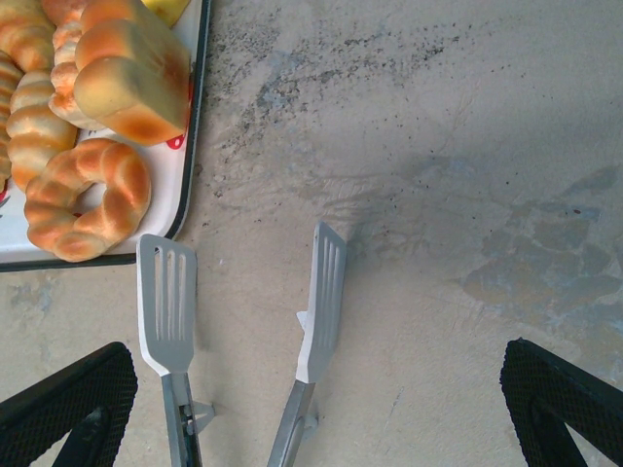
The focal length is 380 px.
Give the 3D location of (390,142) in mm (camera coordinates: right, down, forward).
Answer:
(57, -64, 273)

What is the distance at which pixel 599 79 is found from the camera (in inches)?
9.72

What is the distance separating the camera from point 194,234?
29.5cm

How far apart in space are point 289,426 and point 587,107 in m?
0.27

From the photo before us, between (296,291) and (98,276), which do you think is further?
(98,276)

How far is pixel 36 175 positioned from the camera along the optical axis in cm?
32.1

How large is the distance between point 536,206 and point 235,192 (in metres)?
0.21

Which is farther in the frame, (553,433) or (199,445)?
(199,445)

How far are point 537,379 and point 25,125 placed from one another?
0.40 meters

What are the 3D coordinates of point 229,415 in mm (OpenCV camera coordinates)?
(-54, 121, 249)

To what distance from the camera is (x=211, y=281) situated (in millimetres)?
280

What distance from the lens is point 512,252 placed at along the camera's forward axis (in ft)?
0.76

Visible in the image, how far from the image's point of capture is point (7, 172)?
1.164 feet

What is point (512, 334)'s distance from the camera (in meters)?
0.22

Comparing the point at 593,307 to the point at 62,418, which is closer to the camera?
the point at 62,418

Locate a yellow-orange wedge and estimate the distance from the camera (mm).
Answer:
(131, 82), 263 mm

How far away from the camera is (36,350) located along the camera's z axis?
0.30 m

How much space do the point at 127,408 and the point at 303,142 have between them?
0.23 metres
